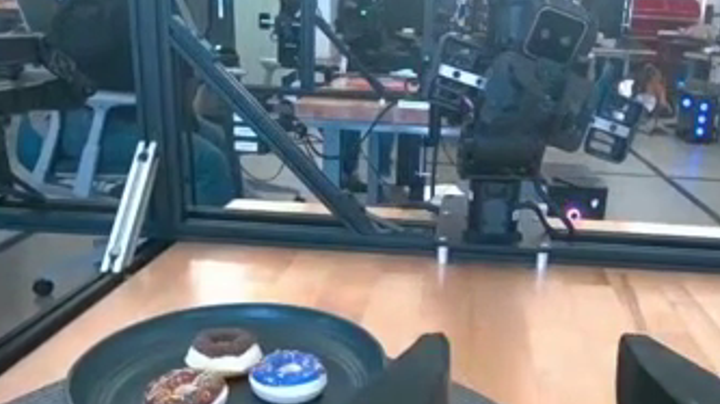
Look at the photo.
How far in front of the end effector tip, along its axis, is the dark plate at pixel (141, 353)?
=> 0.335 m from the fingertips.
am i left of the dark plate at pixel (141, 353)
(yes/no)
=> no
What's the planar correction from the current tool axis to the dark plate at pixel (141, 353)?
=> It's 0.229 m left and 0.175 m down.
